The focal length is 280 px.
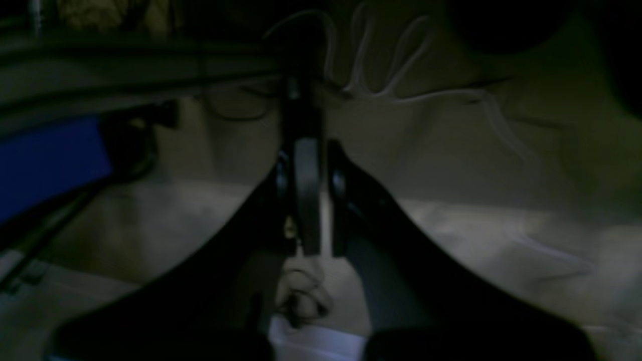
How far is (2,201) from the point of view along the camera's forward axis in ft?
0.477
